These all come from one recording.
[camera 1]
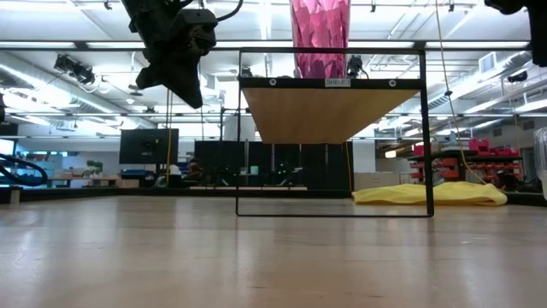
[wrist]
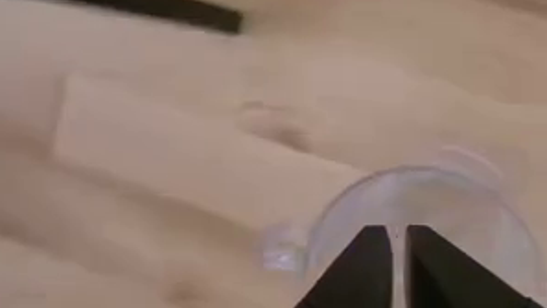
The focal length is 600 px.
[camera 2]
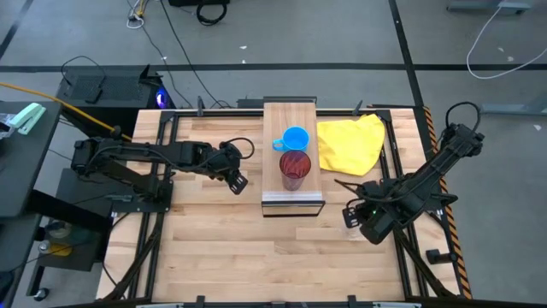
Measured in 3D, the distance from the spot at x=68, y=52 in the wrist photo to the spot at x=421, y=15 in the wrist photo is 169mm.
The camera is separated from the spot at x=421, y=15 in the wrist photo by 245mm.
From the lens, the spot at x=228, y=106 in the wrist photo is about 277mm away.
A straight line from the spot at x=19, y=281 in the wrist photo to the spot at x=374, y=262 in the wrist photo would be 284mm long.
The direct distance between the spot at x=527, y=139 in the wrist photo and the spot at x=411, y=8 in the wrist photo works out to 73mm.
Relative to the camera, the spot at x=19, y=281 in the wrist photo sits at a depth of 327mm.
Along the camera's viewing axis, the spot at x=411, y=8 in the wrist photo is 246mm out.
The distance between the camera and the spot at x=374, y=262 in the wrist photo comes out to 87mm.
